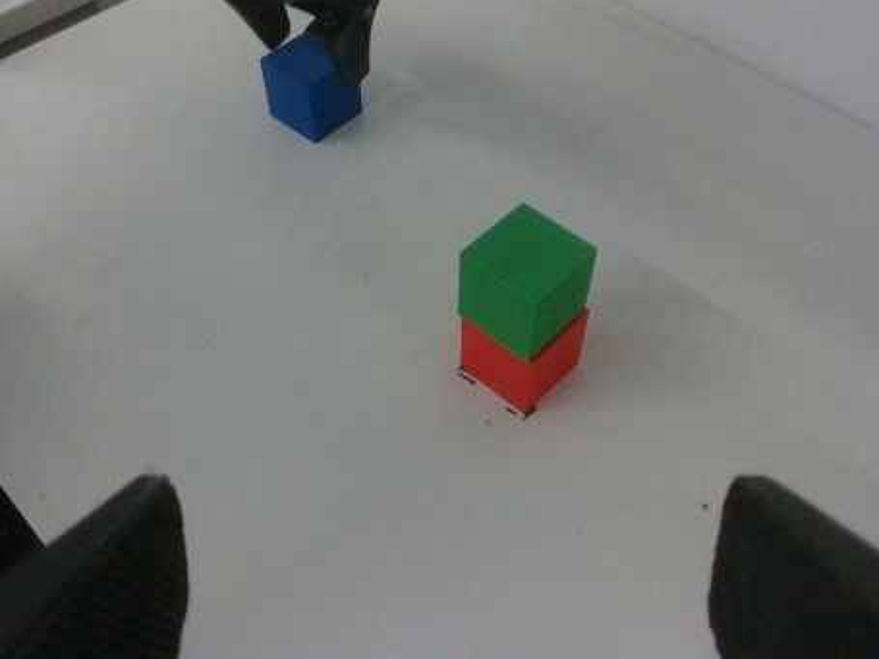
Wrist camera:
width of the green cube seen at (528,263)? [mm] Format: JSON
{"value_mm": 67}
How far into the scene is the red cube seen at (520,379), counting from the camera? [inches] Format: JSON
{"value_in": 18.6}
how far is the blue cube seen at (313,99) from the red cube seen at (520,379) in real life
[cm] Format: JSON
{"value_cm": 26.1}
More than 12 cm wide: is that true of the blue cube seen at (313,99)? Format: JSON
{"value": false}
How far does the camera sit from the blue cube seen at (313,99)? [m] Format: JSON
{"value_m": 0.609}
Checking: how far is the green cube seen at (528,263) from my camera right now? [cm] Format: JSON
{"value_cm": 43.1}
